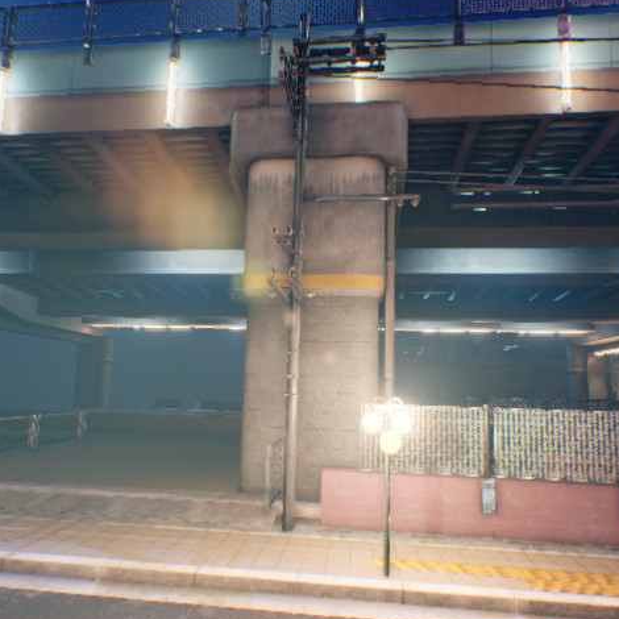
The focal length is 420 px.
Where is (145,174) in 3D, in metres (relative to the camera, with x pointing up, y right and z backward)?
(4.48, -5.51, -14.67)

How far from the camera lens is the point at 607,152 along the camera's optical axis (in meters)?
12.3

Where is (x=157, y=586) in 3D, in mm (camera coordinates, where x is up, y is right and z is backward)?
(-3726, -2035, -5393)

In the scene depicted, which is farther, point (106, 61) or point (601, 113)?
point (106, 61)

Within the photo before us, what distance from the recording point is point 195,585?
5.41 meters

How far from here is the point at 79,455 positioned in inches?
523

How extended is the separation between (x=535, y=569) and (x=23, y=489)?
31.7 feet

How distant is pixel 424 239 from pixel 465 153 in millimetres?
3374

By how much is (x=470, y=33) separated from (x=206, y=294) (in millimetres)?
23722

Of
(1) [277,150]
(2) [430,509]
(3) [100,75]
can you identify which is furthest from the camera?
(3) [100,75]

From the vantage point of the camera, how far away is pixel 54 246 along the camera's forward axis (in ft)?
56.3

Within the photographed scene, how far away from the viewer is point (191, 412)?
117 feet

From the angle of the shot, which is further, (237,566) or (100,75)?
(100,75)

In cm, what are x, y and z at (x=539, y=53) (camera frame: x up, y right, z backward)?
(630, 571, -1092)

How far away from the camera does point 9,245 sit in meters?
17.2

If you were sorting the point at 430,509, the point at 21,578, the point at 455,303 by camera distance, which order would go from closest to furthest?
the point at 21,578, the point at 430,509, the point at 455,303

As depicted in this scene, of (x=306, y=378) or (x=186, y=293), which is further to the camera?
(x=186, y=293)

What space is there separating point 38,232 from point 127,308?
58.0 ft

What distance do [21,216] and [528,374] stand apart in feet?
164

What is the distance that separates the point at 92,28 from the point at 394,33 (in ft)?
27.3

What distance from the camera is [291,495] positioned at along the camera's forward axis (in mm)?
7234

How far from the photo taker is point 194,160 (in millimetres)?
13751

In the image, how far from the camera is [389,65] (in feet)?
37.2
